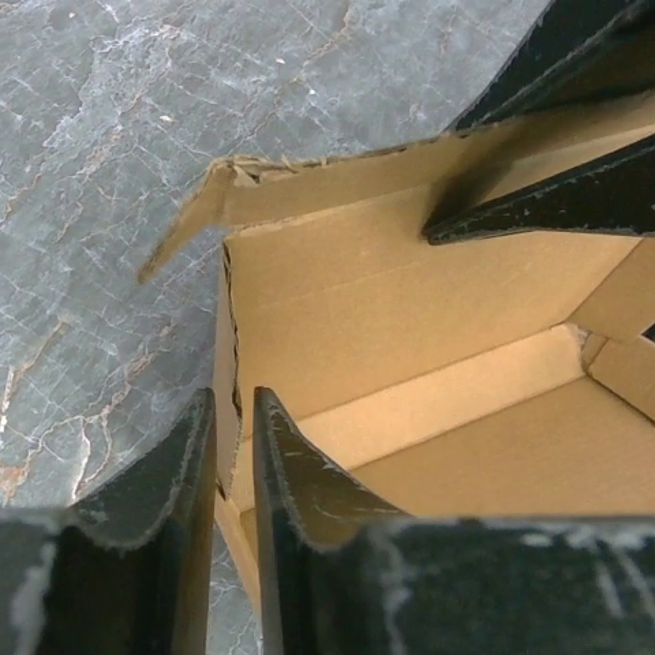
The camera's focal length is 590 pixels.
(1) how far r the fingers from the box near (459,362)
Solution: Approx. 6.3 in.
